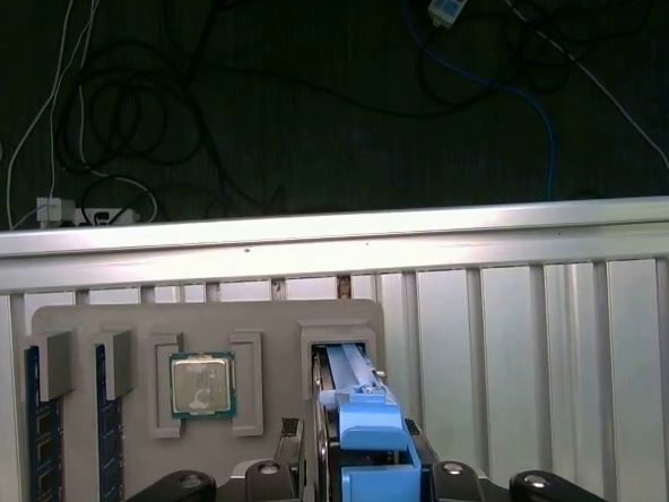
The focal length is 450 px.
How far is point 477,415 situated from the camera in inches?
10.82

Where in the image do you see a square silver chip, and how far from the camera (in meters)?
[200,383], 0.249 meters

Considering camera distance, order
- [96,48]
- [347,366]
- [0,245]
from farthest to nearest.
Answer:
[96,48] > [0,245] > [347,366]

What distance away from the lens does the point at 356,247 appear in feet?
0.90

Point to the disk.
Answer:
(371, 423)

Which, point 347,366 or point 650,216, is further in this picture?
point 650,216

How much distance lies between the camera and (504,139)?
1.13 m

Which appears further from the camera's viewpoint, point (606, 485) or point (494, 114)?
point (494, 114)

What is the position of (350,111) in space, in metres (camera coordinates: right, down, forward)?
(0.040, -0.343, 1.112)

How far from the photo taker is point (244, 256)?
0.893ft

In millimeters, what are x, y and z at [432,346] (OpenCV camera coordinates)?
(60, 59, 275)

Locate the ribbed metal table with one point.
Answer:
(528, 360)

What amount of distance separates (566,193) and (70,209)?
1.23 m

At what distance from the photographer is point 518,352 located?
27.7 cm

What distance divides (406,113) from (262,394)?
0.98 meters

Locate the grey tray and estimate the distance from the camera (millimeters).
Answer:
[269,328], 263 millimeters

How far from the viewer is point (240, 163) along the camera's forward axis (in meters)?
1.10

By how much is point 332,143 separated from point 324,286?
2.899 feet

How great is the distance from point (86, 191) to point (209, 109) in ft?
1.21

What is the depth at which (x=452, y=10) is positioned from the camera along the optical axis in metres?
1.12

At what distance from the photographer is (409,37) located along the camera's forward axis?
1.12 metres
